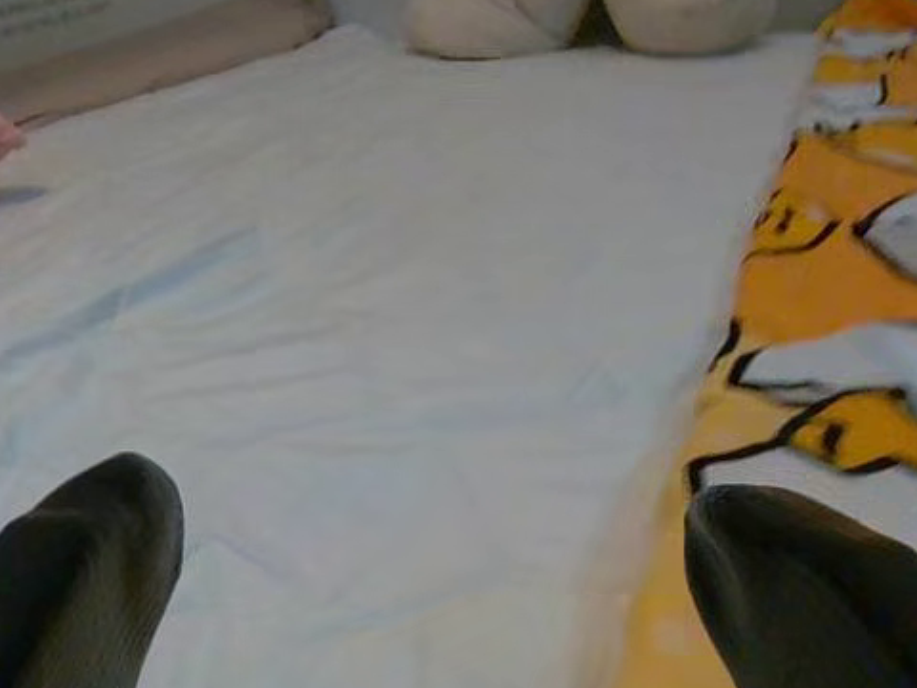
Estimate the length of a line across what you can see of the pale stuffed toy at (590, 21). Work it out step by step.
Actual span ~ 45.0 cm
Edges: (405, 21), (770, 21)
Span in pixels = 770 - 405 = 365 px
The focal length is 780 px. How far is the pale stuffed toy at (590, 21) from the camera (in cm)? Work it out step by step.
Distance = focal length * actual span / span in pixels = 780 * 45.0 / 365 = 96.2 cm
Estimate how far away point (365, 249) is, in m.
0.52
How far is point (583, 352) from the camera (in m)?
0.38
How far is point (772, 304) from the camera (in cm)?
37.6
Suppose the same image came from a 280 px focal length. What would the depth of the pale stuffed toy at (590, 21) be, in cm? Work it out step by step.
Distance = focal length * actual span / span in pixels = 280 * 45.0 / 365 = 34.5 cm
